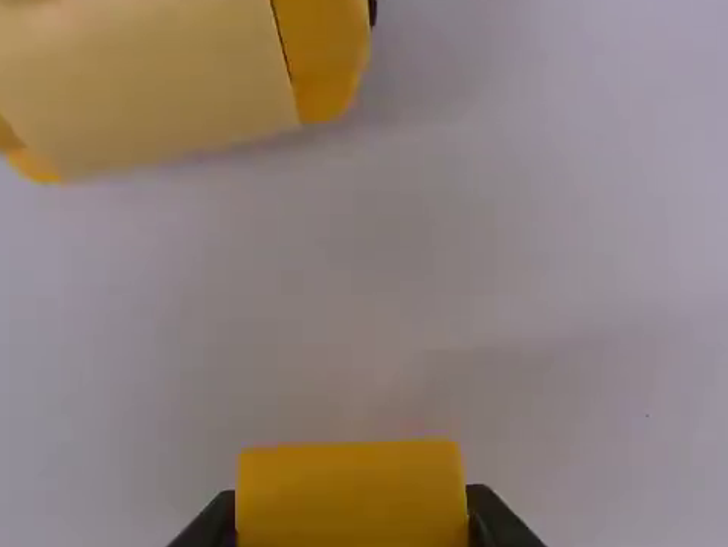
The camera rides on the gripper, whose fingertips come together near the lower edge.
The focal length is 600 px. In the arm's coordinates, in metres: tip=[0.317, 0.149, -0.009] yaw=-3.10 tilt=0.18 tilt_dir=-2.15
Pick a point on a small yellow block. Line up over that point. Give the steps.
Small yellow block: pixel (351, 526)
Where the gripper would land: (357, 521)
Gap right in the image ≈ -0.002 m
Gap up in the image ≈ 0.007 m
Image right, in the arm's axes = (cos(yaw), sin(yaw)) = (cos(-3.10), sin(-3.10)) = (-0.999, -0.042)
Image up, in the arm's axes = (-sin(yaw), cos(yaw)) = (0.042, -0.999)
Move = gap right × image right + gap up × image up = -0.002 × (-0.999, -0.042) + 0.007 × (0.042, -0.999) = (0.002, -0.007) m
Goal = tip + move = (0.317, 0.149) + (0.002, -0.007) = (0.319, 0.142) m
Length of the move = √(0.002² + (-0.007)²) = 0.007 m
Already lined up (within 0.02 m)? 0.007 < 0.02, so yes
